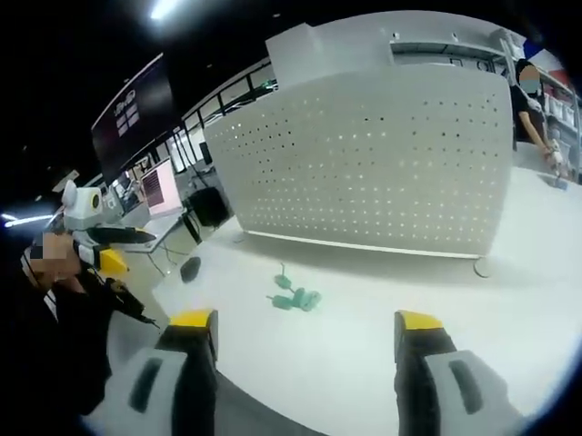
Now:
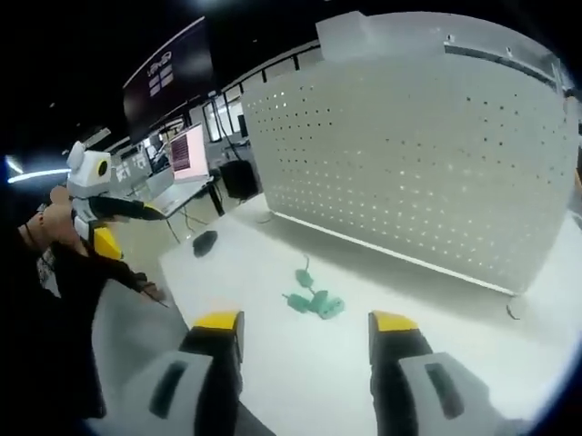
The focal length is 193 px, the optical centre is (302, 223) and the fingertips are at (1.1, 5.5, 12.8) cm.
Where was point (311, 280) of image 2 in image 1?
[289, 282]
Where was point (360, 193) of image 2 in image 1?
[327, 200]
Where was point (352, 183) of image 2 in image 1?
[318, 193]
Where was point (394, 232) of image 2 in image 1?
[363, 228]
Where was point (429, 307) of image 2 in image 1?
[400, 285]
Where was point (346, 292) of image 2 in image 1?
[320, 285]
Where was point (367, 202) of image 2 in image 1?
[335, 207]
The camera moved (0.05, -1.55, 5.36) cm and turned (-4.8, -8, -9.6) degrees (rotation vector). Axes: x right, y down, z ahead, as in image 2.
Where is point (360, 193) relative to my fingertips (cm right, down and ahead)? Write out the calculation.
Same point in image 1: (327, 200)
Lens distortion: small
Without the rotation = (327, 200) rotated by (4.8, 8, 9.6) degrees = (361, 190)
Parallax in y = 190 − 193 = -3 px, too small to triangulate
Depth ≈ 34.9 cm
Right of the camera ≈ 10.8 cm
Down from the camera ≈ -5.5 cm
From the fingertips = (right, down, depth) − fingertips = (10.8, -5.5, 34.9) − (1.1, 5.5, 12.8) = (9.7, -11.0, 22.1) cm
Between the fingers? no
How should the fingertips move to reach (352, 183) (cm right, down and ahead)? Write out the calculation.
Same point in image 1: (318, 193)
Lens distortion: small
Without the rotation = (318, 193) rotated by (4.8, 8, 9.6) degrees = (352, 181)
Parallax in y = 181 − 183 = -2 px, too small to triangulate
Depth ≈ 34.9 cm
Right of the camera ≈ 9.3 cm
Down from the camera ≈ -7.4 cm
From the fingertips = (right, down, depth) − fingertips = (9.3, -7.4, 34.9) − (1.1, 5.5, 12.8) = (8.2, -12.9, 22.1) cm
Between the fingers? no
